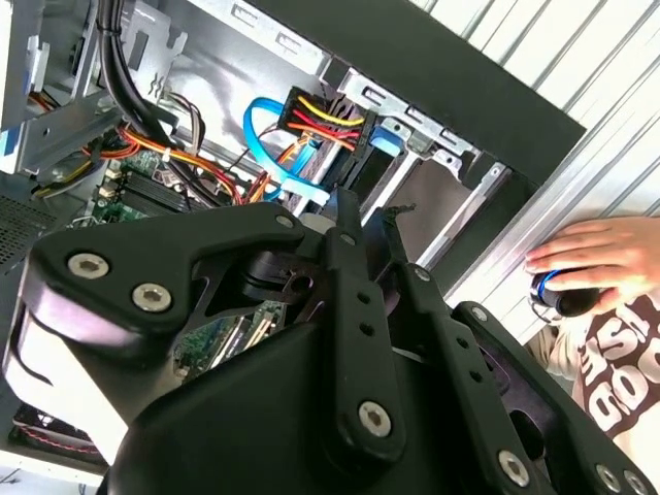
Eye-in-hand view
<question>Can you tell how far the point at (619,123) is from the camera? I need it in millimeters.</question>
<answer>379 millimeters</answer>
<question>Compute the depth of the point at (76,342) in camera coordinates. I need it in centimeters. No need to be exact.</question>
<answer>7 centimeters</answer>
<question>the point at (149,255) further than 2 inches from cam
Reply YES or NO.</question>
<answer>YES</answer>
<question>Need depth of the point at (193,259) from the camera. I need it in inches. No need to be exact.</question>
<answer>3 inches</answer>
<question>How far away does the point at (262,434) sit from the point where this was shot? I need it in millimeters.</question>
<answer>61 millimeters</answer>
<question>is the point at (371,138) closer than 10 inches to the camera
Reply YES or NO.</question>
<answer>YES</answer>
